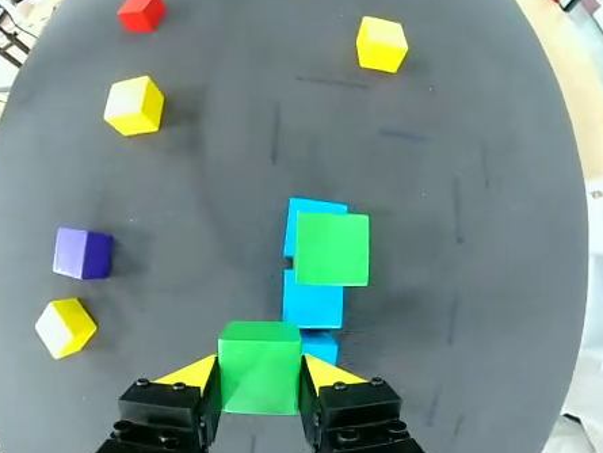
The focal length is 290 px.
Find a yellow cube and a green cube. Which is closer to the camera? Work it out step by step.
Yellow cube: at (380, 41), depth ≈ 14.5 cm
Green cube: at (332, 250), depth ≈ 11.2 cm
Compare the depths: 11.2 < 14.5
Closer to the camera: green cube
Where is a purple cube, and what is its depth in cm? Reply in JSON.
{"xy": [81, 251], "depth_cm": 14.8}
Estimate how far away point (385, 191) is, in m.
0.167
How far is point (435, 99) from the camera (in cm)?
16.6
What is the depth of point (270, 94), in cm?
17.4
